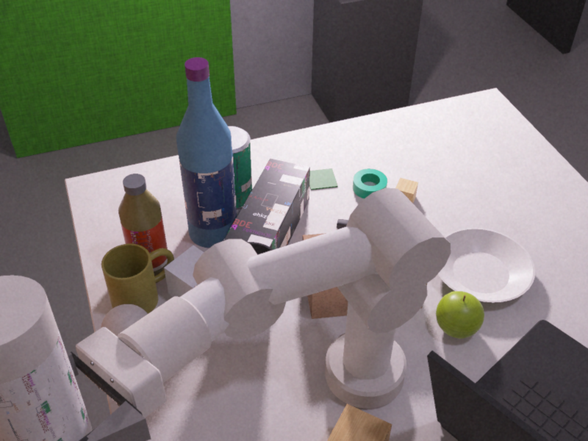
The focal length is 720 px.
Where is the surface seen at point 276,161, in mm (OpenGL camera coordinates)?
(-27, 93, -1140)

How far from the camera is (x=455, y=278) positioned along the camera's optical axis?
3.464 ft

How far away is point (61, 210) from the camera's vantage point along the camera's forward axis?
2227 millimetres

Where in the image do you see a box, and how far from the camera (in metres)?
(273, 205), 1.068 metres

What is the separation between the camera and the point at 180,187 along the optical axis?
120.1 cm

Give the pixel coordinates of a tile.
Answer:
(323, 179)

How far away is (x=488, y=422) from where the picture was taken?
0.725 meters

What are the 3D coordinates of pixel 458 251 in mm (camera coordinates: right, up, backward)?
(248, -46, -1092)

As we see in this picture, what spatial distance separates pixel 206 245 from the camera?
3.606 feet

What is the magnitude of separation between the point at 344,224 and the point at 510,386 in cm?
35.0

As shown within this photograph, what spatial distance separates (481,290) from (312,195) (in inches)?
12.40

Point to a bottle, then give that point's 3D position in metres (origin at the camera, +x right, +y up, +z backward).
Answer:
(142, 219), at (-0.204, 0.001, -0.977)

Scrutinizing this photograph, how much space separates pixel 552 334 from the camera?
3.205ft

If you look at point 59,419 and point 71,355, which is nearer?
point 59,419

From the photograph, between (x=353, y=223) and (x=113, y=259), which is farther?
(x=113, y=259)

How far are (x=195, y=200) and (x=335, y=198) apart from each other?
10.08 inches

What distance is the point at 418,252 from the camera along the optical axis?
735mm

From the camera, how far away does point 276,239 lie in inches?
40.58

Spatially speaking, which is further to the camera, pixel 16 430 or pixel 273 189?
pixel 273 189

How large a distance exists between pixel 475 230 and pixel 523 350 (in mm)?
216
